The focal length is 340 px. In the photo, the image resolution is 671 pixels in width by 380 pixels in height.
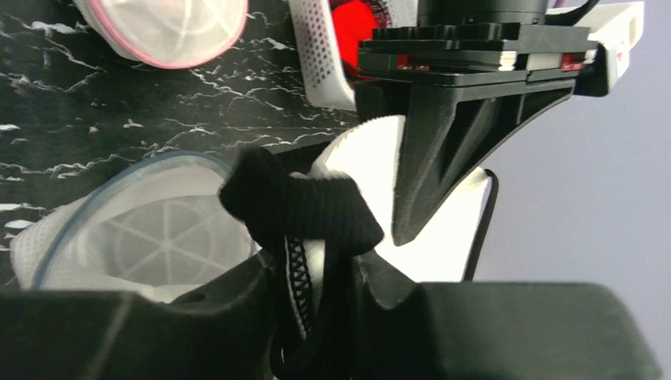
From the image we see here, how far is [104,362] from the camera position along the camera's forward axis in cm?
3.0

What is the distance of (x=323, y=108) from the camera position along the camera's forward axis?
0.54 metres

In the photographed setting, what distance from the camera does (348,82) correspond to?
49.7 cm

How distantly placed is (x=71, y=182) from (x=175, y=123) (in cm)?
11.5

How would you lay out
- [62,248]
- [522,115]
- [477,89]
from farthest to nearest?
[62,248]
[522,115]
[477,89]

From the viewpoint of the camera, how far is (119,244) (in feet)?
1.02

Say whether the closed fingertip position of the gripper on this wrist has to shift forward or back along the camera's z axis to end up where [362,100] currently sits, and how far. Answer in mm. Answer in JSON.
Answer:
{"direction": "forward", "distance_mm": 19}

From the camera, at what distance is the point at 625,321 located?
0.03m

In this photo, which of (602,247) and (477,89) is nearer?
(477,89)

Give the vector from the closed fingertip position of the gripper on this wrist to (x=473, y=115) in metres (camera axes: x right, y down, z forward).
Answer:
(0.068, -0.052, 0.001)

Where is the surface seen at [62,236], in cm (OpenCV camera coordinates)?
(-16.8, 2.6, 20.9)

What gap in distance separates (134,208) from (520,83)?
1.044ft

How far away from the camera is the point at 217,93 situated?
416mm

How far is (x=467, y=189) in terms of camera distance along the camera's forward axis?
0.20 meters

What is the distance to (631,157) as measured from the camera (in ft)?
1.77

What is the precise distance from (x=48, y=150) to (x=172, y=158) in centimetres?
14.4

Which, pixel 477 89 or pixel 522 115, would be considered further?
pixel 522 115

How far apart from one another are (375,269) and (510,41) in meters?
0.10

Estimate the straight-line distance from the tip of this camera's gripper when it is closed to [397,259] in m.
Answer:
0.04

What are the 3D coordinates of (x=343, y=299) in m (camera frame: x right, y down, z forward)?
(0.002, 0.033, 0.106)

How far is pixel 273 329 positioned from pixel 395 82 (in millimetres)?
119

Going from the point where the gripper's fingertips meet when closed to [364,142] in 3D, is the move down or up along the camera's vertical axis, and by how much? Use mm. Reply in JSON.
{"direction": "up", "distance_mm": 37}

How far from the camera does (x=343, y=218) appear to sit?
0.11 meters

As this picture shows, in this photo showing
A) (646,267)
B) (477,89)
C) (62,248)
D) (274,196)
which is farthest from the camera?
(646,267)

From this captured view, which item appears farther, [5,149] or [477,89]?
[5,149]

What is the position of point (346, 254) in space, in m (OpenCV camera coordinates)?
(0.003, 0.019, 0.107)

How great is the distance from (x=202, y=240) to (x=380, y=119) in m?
0.28
